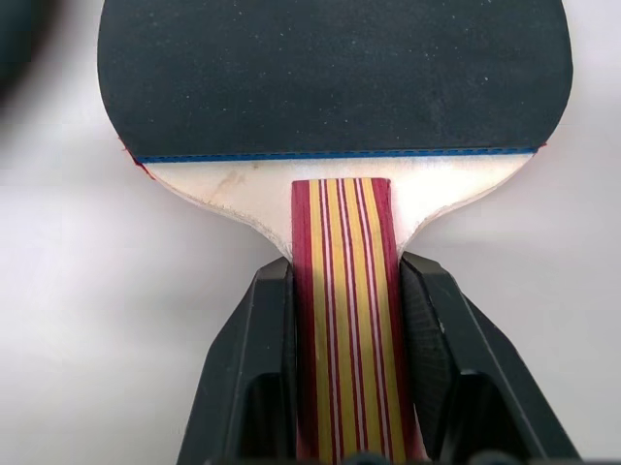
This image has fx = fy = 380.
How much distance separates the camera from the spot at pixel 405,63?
102 millimetres.
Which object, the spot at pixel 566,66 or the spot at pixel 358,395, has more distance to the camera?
The spot at pixel 566,66.
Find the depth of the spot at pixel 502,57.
103 millimetres.
